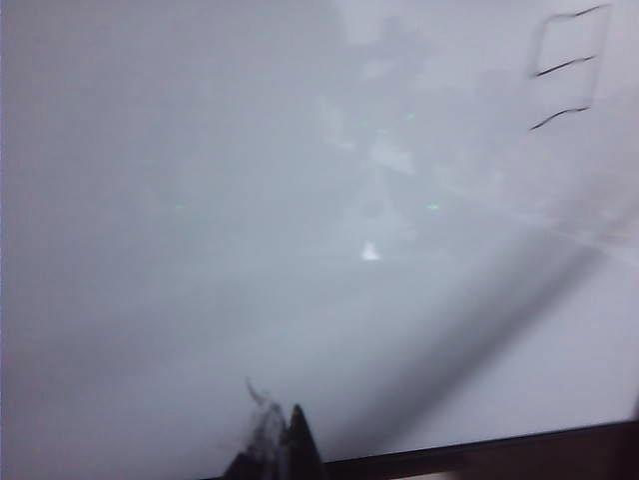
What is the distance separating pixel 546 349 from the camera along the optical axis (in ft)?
2.06

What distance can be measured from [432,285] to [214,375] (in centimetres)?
27.3

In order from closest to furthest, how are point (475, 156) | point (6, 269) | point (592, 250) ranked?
point (6, 269) → point (475, 156) → point (592, 250)

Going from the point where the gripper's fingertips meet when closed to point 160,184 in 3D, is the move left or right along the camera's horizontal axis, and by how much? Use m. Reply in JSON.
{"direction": "left", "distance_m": 0.148}

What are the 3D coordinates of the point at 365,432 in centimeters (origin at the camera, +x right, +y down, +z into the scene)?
(4.9, 24.9, 59.4)

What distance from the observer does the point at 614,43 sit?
50.1cm

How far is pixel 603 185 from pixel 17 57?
62.5cm

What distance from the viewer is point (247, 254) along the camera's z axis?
468 mm

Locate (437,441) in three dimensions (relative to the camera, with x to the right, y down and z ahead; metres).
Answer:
(0.152, 0.278, 0.632)

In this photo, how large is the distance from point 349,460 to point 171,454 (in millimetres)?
226

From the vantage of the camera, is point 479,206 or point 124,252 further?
point 479,206

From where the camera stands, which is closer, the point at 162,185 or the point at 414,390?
the point at 162,185

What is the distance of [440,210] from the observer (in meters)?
0.51

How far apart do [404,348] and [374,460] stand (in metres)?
0.17

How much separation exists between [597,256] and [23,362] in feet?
2.23

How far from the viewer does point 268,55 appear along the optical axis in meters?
0.41

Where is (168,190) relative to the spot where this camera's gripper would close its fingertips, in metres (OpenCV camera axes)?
(-0.142, -0.086, 0.335)

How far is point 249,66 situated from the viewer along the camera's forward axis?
1.345 ft

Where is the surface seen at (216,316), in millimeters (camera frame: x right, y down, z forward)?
(-120, 80, 485)

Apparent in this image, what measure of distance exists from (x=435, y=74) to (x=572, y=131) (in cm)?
19.0

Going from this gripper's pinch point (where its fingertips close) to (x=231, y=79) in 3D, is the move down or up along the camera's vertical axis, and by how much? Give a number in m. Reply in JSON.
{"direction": "up", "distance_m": 0.184}

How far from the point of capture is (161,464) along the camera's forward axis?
53.2 cm

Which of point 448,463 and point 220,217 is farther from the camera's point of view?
point 448,463

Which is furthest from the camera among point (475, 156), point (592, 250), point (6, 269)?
point (592, 250)

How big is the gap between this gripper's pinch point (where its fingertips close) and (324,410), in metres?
0.50

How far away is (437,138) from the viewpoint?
479 mm

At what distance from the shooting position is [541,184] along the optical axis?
0.53 meters
